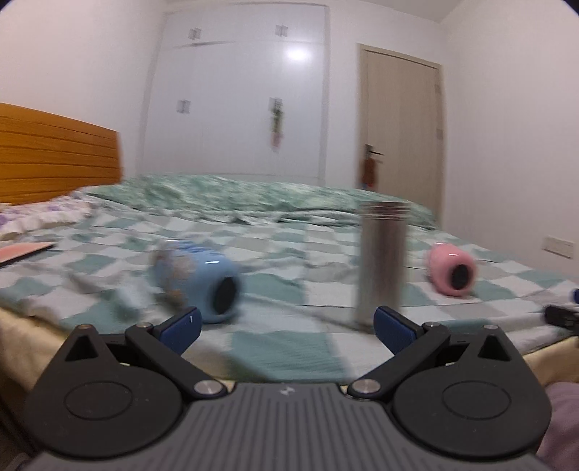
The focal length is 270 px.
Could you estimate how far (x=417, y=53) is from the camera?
2085 mm

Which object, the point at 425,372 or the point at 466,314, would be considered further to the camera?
the point at 466,314

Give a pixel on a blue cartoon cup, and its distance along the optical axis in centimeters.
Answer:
(197, 286), 27.4 centimeters

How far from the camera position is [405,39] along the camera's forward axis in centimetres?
205.5

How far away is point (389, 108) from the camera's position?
221.4 centimetres

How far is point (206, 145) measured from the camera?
226.2 centimetres

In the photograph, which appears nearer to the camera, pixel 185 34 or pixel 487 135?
pixel 487 135

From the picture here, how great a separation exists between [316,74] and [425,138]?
47.42 inches

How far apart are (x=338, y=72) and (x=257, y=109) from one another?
84.1cm

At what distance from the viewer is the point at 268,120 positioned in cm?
222.6

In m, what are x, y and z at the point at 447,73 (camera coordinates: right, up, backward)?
(1.630, 1.755, -2.071)

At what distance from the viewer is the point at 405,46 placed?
207.3 centimetres

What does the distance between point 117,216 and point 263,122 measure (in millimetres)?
1702

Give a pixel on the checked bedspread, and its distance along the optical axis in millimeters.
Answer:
(275, 348), 244 millimeters

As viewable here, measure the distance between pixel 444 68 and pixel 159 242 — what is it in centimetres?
306.4

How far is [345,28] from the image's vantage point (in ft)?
6.691

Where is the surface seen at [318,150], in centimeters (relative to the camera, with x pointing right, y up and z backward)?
(24.5, 80.8, -228.3)

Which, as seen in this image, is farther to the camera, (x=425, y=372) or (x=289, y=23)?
(x=289, y=23)

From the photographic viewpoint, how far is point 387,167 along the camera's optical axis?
2.322 meters
